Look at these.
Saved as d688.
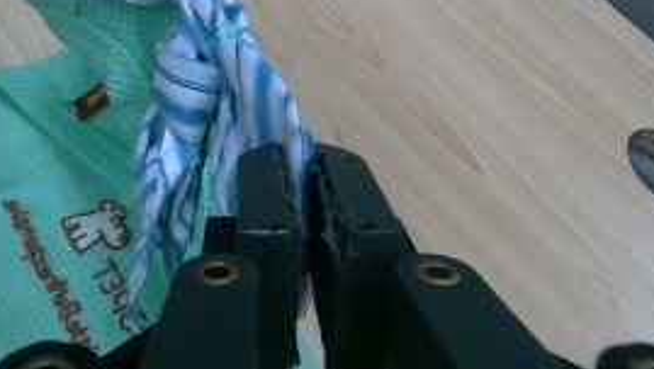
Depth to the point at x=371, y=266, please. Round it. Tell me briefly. Somewhere near 0.07 m.
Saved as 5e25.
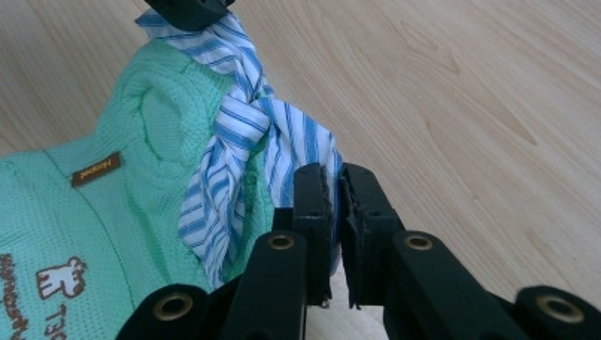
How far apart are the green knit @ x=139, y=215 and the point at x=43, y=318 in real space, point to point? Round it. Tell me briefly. About 0.07 m apart.
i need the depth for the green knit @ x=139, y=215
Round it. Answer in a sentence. That's 0.18 m.
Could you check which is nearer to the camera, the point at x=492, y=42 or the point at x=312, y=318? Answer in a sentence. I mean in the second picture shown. I'd say the point at x=312, y=318.
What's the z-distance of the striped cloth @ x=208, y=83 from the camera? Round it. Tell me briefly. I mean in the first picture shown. Estimated at 0.10 m.
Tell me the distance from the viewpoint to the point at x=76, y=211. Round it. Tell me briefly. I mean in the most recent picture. Depth: 0.19 m.
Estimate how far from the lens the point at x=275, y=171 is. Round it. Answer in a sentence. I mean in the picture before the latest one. It's roughly 0.09 m from the lens.
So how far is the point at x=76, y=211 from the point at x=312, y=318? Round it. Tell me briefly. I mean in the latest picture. Somewhere around 0.15 m.
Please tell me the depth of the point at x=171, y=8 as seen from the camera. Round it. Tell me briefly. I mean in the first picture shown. Maybe 0.12 m.
